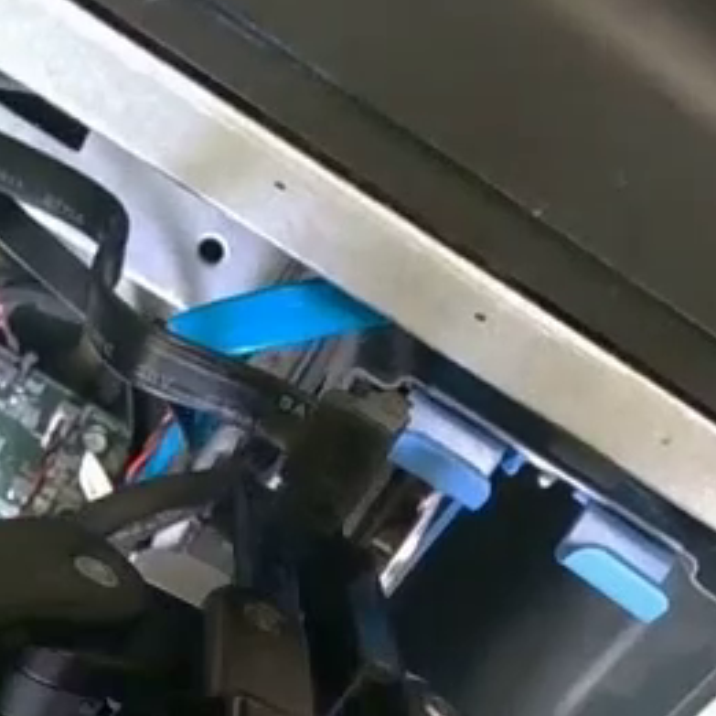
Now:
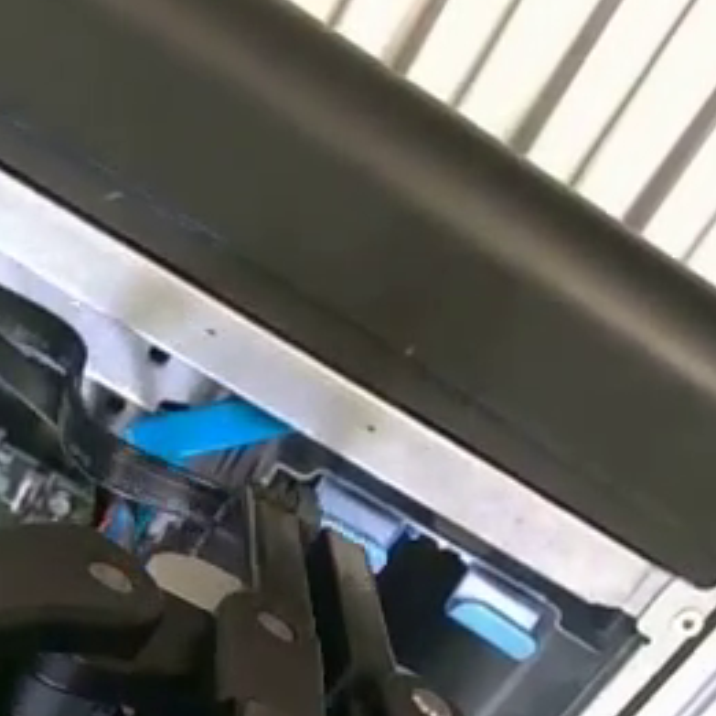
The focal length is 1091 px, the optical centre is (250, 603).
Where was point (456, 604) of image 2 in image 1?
[570, 551]
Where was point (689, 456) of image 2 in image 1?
out of view
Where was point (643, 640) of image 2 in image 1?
out of view
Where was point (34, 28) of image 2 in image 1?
out of view
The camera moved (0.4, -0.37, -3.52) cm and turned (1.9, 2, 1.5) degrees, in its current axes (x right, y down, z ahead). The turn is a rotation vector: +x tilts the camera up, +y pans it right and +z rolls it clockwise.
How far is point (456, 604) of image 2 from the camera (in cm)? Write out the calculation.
In image 1: (570, 551)
Lens distortion: small
Without the rotation = (570, 551) rotated by (-1.9, -2, -1.5) degrees = (528, 580)
Shift in x = 528 - 456 = 72 px
Pixels from centre = 528 - 250 = 278 px
Depth = (focal length * move right - pixels from centre * move ahead) / shift = (1091 * 0.4 - 278 * (-3.52)) / 72 = (436.4 - (-978.56)) / 72 = 1414.96 / 72 = 19.7 cm
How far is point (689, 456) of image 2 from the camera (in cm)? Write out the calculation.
In image 1: out of view, so can't triangulate
Depth ~ 16.6 cm
